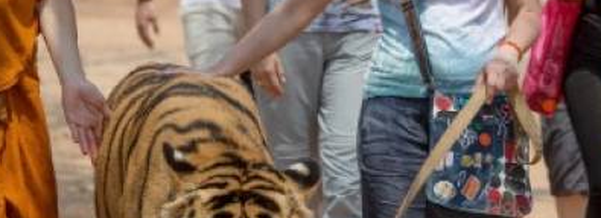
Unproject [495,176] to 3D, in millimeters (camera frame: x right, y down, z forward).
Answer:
(508, 175, 11406)

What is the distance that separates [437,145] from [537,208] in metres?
11.2

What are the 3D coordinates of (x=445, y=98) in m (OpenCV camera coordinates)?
(0.38, -0.03, 11.47)

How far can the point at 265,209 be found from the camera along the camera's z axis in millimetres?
10308

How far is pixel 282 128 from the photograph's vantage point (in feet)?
47.5

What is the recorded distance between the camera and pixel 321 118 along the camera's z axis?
14467mm

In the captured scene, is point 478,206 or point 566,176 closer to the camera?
point 478,206

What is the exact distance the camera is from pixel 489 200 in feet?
37.3

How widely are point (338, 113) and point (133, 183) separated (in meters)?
3.32

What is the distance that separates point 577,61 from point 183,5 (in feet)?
9.37

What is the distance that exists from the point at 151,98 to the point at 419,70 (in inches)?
28.1

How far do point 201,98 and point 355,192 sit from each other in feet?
9.25

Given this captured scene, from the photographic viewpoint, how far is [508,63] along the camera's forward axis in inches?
439

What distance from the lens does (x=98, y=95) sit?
11.7m

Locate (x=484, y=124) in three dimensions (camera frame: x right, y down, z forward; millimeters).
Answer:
(480, 40, 11412)

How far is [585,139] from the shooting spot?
1403cm

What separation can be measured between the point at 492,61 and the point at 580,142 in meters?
2.95

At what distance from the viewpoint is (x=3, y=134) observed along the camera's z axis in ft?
39.2

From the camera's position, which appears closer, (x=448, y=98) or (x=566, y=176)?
(x=448, y=98)

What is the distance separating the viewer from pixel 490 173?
37.4 feet
